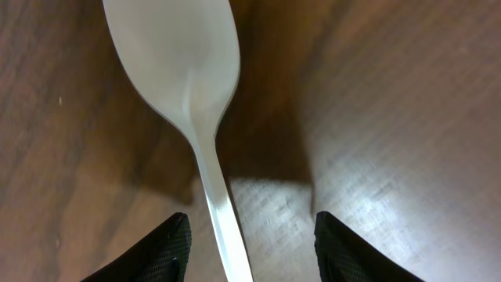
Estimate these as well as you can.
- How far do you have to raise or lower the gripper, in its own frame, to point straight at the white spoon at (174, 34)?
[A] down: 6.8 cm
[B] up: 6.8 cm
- B
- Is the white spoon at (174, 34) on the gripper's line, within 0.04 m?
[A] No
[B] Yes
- A
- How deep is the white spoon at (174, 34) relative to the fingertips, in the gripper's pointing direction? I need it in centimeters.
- 1.6 cm.
